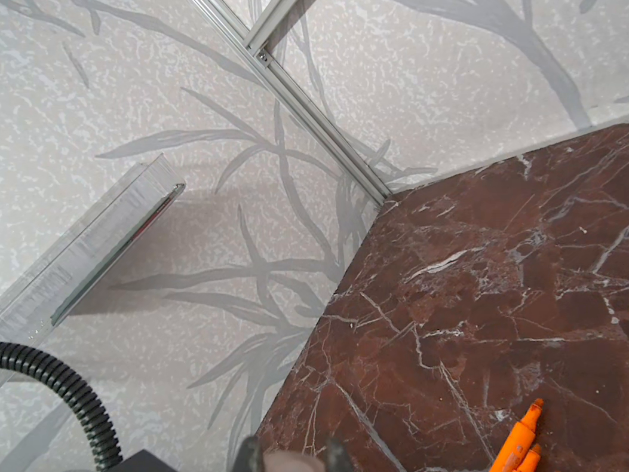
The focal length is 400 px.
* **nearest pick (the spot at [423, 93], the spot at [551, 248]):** The spot at [551, 248]
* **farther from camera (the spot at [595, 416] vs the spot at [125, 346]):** The spot at [125, 346]
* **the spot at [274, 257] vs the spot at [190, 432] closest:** The spot at [190, 432]
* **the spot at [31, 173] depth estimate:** 0.57m
